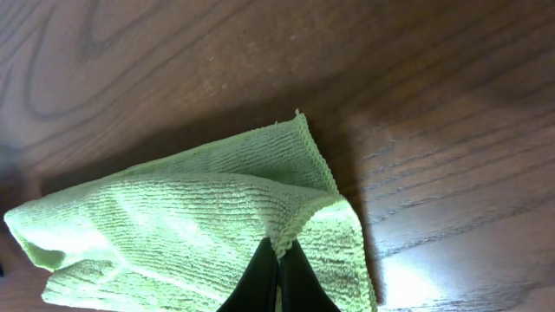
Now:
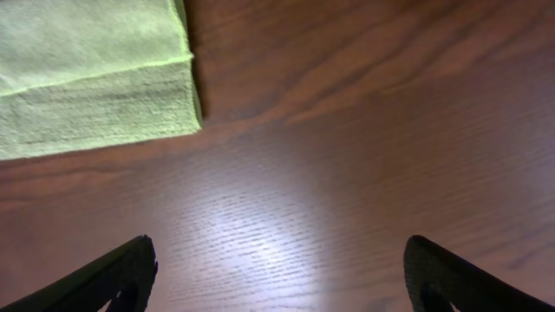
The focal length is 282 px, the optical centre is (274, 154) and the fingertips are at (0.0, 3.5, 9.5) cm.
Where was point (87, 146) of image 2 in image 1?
out of view
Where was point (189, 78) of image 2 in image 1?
[362, 262]
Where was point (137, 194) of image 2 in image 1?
out of view
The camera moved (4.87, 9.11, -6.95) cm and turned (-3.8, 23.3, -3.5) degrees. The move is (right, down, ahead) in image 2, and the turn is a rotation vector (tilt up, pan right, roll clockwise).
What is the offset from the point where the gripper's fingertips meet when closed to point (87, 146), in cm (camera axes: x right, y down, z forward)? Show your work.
Same point in image 1: out of view, so can't triangulate
Estimated depth: about 23.9 cm
Right of the camera: about -16.1 cm
Down from the camera: about -0.7 cm
Offset = (right, down, depth) - fingertips = (-16.1, -0.7, 23.9) - (0.0, 3.5, 9.5) = (-16.1, -4.2, 14.4) cm
Between the fingers? no
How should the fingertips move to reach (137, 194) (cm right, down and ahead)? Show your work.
Same point in image 1: out of view, so can't triangulate
Estimated depth: about 24.9 cm
Right of the camera = (x - centre x) * depth / focal length = (137 - 274) * 24.9 / 282 = -12.1 cm
Down from the camera = (y - centre y) * depth / focal length = (194 - 154) * 24.9 / 282 = 3.5 cm
Offset = (right, down, depth) - fingertips = (-12.1, 3.5, 24.9) - (0.0, 3.5, 9.5) = (-12.1, 0.0, 15.4) cm
Between the fingers? no
